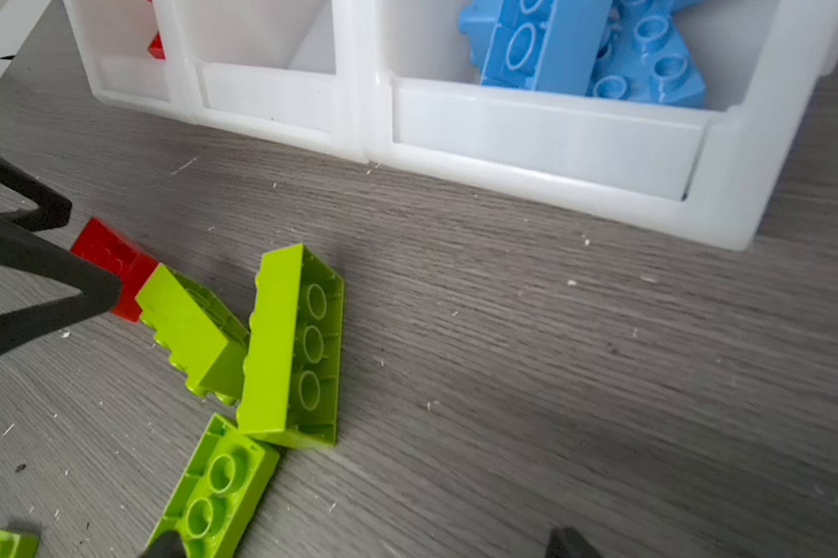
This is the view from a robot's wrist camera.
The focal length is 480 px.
If a flashlight at the small blue brick seen at (647,71) were aimed straight at the lime green lego seen at (231,467), which way across the photo would its beam point, left or right? Format: JSON
Answer:
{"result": "left"}
To stop the green brick seen at (288,411) from being pushed sideways into the small blue brick seen at (647,71), which side of the green brick seen at (288,411) should a stopper go on, right or left, as the camera sees it? Format: JSON
Answer:
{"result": "right"}
Should the camera swing right or left to carry the lime green lego seen at (231,467) away from the centre of the view? Format: JSON
Answer:
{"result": "right"}
